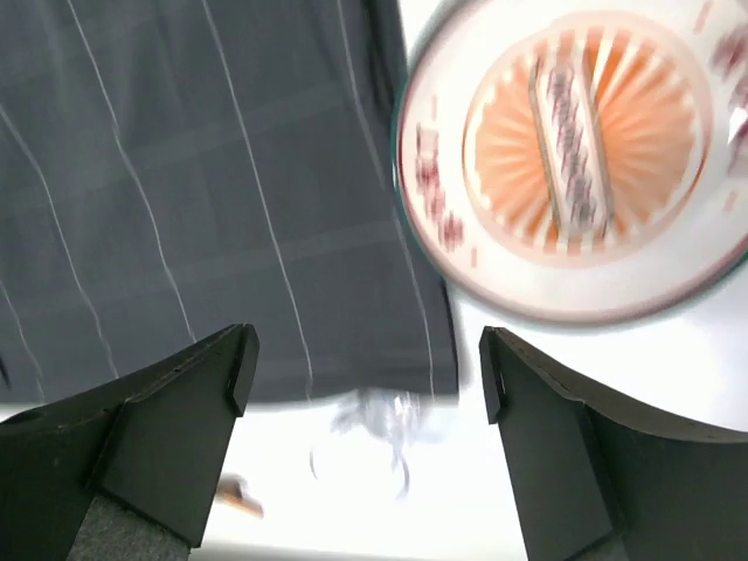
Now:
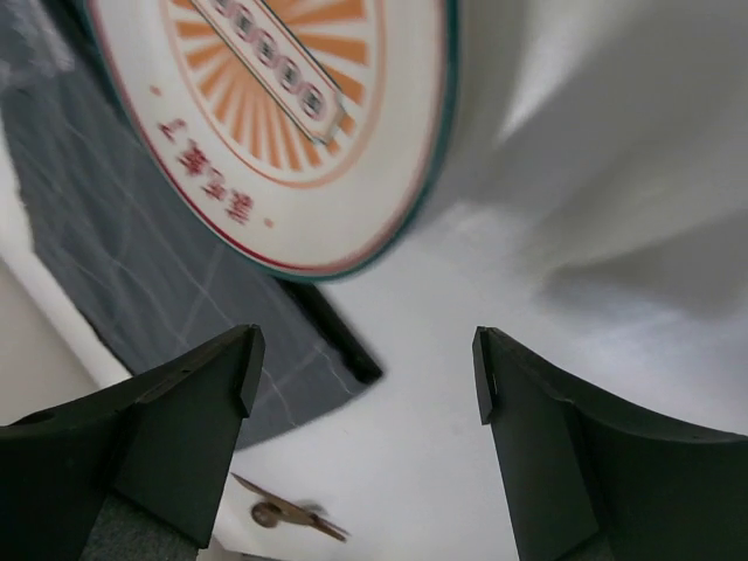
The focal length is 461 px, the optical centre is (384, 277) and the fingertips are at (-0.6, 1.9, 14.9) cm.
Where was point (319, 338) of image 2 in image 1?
[447, 330]
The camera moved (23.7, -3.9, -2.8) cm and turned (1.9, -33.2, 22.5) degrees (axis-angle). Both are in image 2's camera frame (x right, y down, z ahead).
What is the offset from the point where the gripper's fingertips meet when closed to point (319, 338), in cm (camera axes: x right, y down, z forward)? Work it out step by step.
Same point in image 1: (447, 330)
Lens distortion: small
Without the rotation = (447, 330) rotated by (-1.9, 33.2, -22.5) degrees = (805, 263)
Disparity in x = 805 - 319 = 486 px
Pixels from centre = 805 - 384 = 421 px
Depth = (focal length * move right - pixels from centre * move ahead) / disparity = (461 * 23.7 - 421 * (-2.8)) / 486 = (10925.7 - (-1178.8)) / 486 = 12104.5 / 486 = 24.9 cm
Right of the camera = (x - centre x) * depth / focal length = (319 - 384) * 24.9 / 461 = -3.5 cm
Down from the camera = (y - centre y) * depth / focal length = (338 - 277) * 24.9 / 461 = 3.3 cm
Offset = (right, down, depth) - fingertips = (-3.5, 3.3, 24.9) - (-0.6, 1.9, 14.9) = (-2.9, 1.4, 10.0) cm
Between the fingers? no
